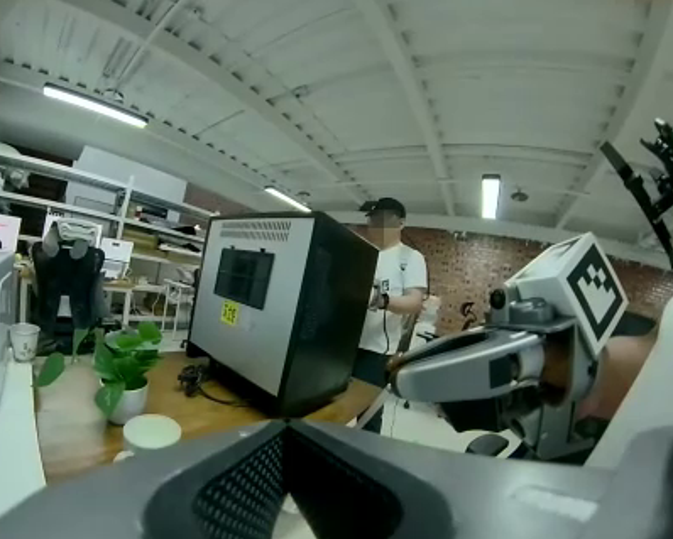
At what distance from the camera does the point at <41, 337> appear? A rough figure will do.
117cm.

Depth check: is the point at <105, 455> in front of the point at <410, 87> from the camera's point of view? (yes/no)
Yes.

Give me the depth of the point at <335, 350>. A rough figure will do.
66cm.

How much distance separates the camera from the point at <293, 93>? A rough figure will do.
239cm.

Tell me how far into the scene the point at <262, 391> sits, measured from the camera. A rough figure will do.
52cm.

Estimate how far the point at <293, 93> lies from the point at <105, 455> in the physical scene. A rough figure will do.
302cm.

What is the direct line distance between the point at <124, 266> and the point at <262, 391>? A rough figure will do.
228cm.

